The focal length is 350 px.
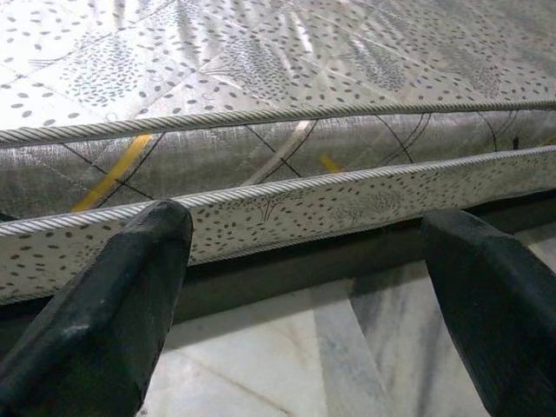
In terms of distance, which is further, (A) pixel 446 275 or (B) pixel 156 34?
(B) pixel 156 34

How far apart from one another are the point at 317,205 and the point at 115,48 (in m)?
0.271

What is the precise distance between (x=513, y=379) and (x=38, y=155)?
0.311 m

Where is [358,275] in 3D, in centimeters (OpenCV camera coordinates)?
(17.0, 15.2, 76.2)

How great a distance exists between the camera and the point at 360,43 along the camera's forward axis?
0.462 metres

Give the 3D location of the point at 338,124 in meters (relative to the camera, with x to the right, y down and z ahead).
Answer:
(0.061, -0.083, 0.367)

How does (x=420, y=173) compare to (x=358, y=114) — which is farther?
(x=420, y=173)

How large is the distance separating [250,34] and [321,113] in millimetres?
146

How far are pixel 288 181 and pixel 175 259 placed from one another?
293 mm

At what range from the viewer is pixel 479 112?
0.444 meters

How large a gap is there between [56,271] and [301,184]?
0.261 m

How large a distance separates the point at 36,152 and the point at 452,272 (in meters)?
0.295

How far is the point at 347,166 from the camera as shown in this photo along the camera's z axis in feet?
1.300

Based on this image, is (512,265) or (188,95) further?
(188,95)

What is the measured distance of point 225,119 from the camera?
32.4 cm

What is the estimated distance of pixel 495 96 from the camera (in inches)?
18.44

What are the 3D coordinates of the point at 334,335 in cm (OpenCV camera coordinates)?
(10.6, 25.2, 68.4)

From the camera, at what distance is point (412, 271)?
2.656 feet

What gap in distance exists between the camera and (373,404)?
2.065 ft

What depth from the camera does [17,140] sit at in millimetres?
264

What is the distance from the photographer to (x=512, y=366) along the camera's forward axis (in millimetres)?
64

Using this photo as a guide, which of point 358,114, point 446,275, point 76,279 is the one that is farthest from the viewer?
point 358,114

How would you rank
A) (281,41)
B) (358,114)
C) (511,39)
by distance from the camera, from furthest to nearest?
(511,39) > (281,41) > (358,114)
